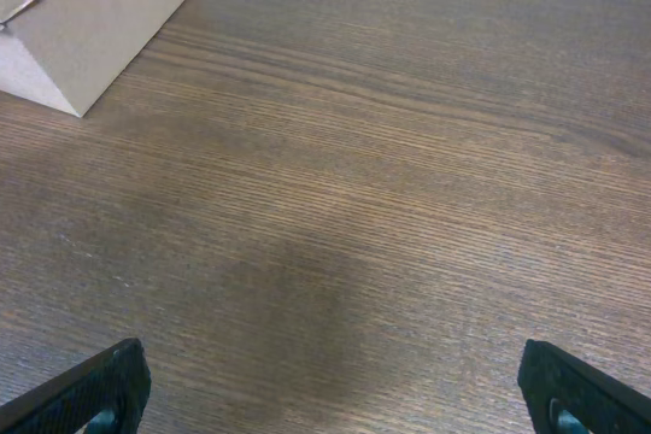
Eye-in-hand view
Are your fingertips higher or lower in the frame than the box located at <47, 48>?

The fingertips are lower in the frame.

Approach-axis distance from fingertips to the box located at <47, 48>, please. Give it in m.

Something like 0.138 m.

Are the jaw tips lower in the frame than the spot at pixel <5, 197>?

Yes.

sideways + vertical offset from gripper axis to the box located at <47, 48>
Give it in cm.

It's 14.6 cm to the left and 6.7 cm up.

